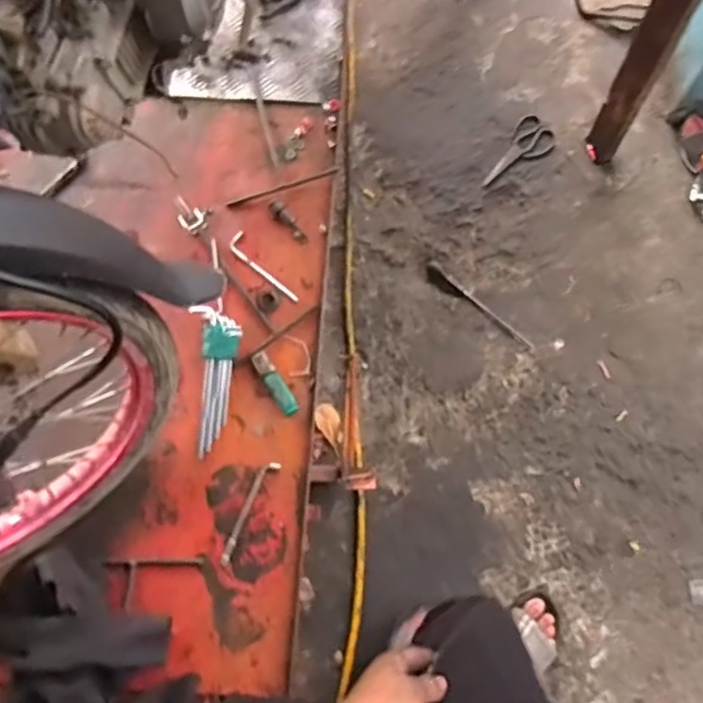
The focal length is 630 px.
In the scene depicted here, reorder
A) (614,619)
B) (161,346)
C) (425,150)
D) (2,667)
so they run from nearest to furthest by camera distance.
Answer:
(161,346) → (2,667) → (614,619) → (425,150)

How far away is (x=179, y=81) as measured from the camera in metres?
1.09

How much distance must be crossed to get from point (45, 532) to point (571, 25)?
1.51 metres

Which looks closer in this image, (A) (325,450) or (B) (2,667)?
(B) (2,667)

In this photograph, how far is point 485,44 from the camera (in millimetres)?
1462

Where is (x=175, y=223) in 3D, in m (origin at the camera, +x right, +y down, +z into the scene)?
(-0.291, -0.217, 1.069)

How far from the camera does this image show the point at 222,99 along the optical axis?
108.3 centimetres

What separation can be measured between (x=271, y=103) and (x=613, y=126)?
70.9 cm

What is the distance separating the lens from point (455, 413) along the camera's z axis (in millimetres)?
1377

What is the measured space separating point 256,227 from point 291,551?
0.50m

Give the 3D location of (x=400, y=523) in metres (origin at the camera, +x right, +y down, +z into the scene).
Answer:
(0.107, 0.350, 1.355)

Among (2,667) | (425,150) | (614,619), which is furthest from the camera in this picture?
(425,150)

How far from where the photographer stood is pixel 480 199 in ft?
4.70

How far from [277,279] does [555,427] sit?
0.70m

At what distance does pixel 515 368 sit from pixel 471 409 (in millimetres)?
132

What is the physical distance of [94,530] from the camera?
3.421ft

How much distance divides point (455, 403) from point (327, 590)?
1.503ft

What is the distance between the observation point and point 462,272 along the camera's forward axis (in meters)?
1.42

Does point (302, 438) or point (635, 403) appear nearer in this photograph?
point (302, 438)

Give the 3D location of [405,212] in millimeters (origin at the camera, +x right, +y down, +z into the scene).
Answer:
(129, -329, 1454)

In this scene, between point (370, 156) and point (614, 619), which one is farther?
point (370, 156)

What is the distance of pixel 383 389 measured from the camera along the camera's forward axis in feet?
4.58

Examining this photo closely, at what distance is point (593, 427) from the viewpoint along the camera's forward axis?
1.34 metres
